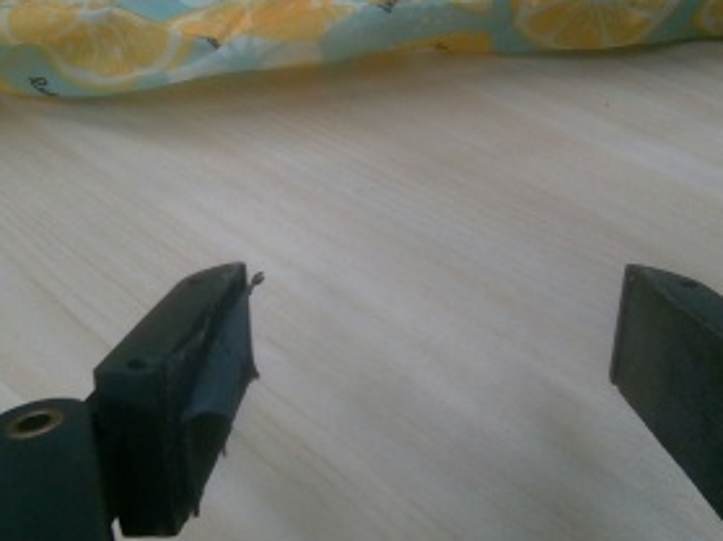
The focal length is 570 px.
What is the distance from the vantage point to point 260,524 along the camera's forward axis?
0.388 feet

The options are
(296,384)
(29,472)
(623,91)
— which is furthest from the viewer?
(623,91)

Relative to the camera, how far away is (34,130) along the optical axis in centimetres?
17.8

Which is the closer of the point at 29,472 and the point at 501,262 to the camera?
the point at 29,472

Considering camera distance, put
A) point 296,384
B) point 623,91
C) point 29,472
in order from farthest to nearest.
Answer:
point 623,91, point 296,384, point 29,472

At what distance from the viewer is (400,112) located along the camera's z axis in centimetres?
16.8

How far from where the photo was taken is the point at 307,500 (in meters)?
0.119

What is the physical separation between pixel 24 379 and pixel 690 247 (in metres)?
0.167

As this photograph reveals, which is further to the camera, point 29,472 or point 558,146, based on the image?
point 558,146

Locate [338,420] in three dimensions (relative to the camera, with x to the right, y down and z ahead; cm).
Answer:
(-0.5, 3.3, 12.7)

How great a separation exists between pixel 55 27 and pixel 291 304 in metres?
0.110

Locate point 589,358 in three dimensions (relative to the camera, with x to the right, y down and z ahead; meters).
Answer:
(0.052, 0.020, 0.128)

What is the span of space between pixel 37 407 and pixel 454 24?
0.131m

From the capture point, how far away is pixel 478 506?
0.380 ft

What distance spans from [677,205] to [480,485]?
0.089 m

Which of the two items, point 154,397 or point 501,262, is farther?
point 501,262

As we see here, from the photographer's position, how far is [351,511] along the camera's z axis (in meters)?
0.118

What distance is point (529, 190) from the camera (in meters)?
0.151

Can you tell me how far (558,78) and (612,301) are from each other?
0.247ft

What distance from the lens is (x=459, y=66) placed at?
6.90 inches

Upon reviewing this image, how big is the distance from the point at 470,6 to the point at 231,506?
133mm

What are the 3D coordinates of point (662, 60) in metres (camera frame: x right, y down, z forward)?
(0.093, -0.065, 0.169)

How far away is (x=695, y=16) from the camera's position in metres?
0.149
